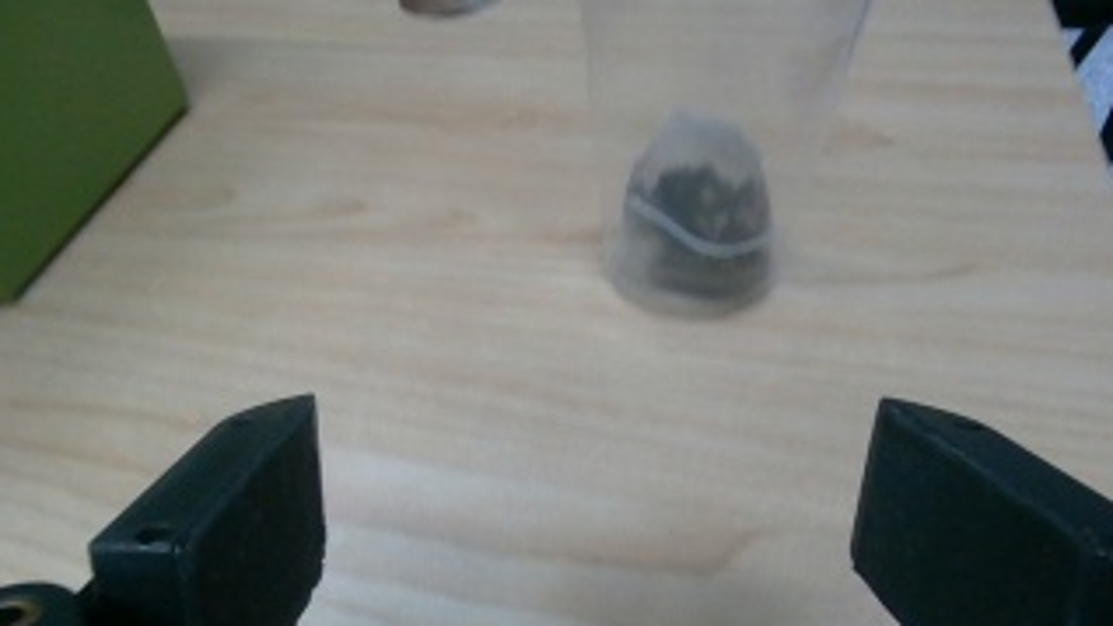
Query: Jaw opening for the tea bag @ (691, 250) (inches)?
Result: About 1.3 inches across.
